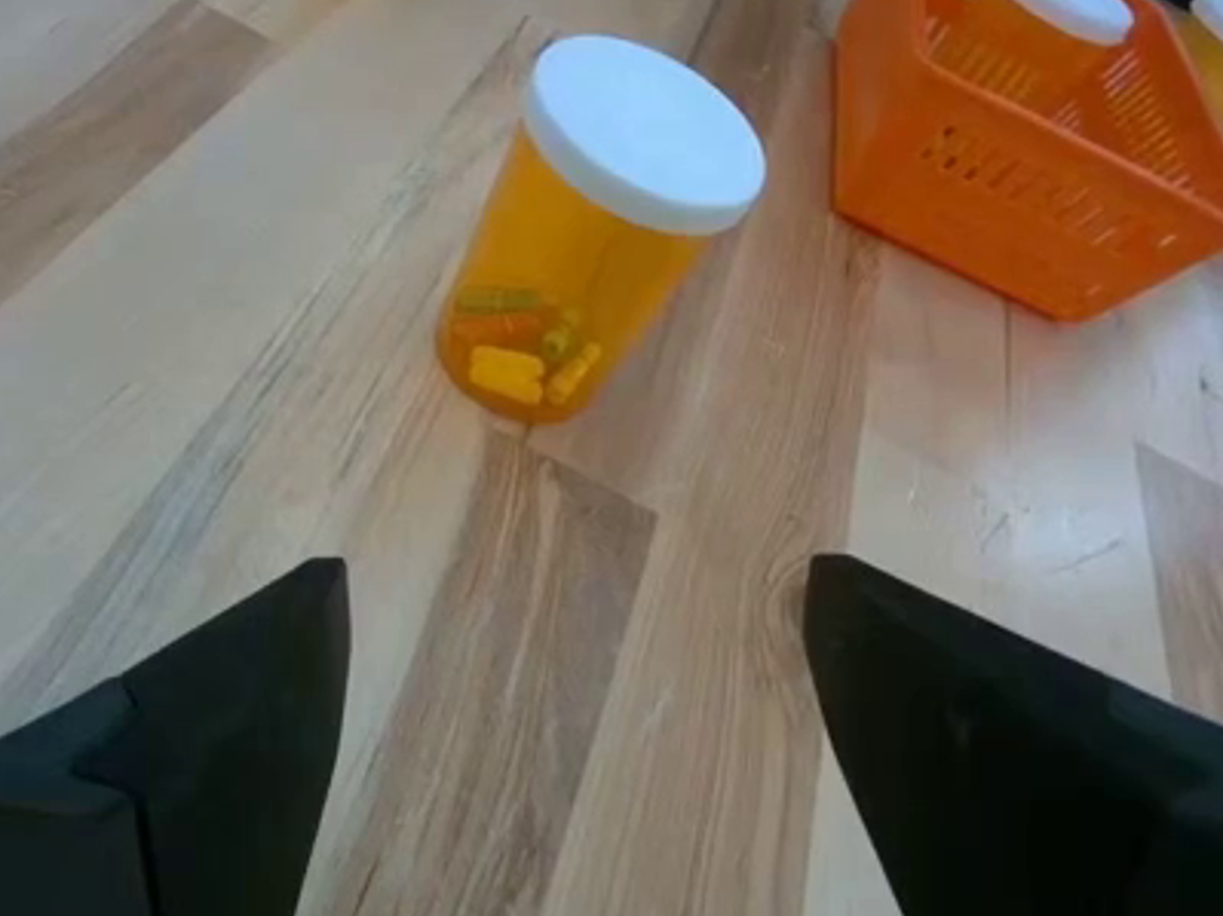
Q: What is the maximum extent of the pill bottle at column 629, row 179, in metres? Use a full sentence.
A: End to end, the pill bottle at column 629, row 179 spans about 0.076 m.
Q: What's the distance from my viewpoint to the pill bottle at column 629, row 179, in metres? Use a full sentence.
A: The pill bottle at column 629, row 179 is at a depth of 0.160 m.
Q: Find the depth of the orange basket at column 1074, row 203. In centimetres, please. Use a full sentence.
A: The estimated depth of the orange basket at column 1074, row 203 from the camera is 28.2 cm.
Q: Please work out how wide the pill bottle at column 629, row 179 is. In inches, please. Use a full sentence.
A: The width across the pill bottle at column 629, row 179 works out to 1.5 in.
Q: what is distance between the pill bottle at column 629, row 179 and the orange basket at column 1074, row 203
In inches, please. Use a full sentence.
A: The distance separating the pill bottle at column 629, row 179 and the orange basket at column 1074, row 203 is roughly 7.5 in.
